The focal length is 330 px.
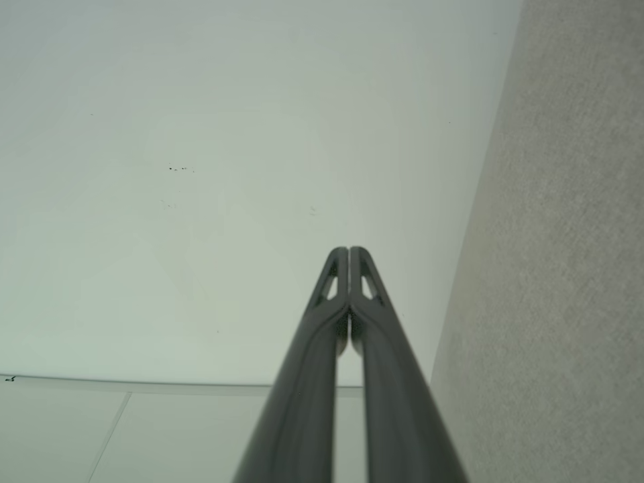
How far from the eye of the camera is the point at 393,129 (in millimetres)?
539

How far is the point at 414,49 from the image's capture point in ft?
1.550

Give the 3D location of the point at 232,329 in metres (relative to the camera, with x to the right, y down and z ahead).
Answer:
(-0.207, 0.204, 0.775)

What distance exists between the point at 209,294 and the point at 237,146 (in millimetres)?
331

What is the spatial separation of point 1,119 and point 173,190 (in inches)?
11.28

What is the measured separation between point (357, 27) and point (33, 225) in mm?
698

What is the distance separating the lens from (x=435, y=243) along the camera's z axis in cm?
63.5

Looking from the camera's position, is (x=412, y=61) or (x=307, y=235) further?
(x=307, y=235)

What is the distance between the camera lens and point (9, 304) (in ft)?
2.534

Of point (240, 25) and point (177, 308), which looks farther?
point (177, 308)

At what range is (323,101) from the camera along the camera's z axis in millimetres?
525

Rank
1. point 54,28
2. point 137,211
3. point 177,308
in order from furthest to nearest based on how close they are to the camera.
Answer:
point 177,308 > point 137,211 > point 54,28

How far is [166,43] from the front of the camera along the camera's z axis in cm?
48.5

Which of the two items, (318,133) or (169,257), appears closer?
(318,133)

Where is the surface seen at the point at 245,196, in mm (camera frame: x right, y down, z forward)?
(-143, -85, 623)

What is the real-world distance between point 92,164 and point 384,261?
0.567 m

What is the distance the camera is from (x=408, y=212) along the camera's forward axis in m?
0.621

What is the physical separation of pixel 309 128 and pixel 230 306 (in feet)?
1.401

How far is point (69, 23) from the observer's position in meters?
0.467

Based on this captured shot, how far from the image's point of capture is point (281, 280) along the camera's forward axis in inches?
28.46

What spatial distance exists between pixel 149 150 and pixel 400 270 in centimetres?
52.6

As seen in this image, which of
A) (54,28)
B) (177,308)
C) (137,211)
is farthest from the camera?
(177,308)

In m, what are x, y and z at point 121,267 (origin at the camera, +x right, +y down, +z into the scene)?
(-0.414, 0.055, 0.698)
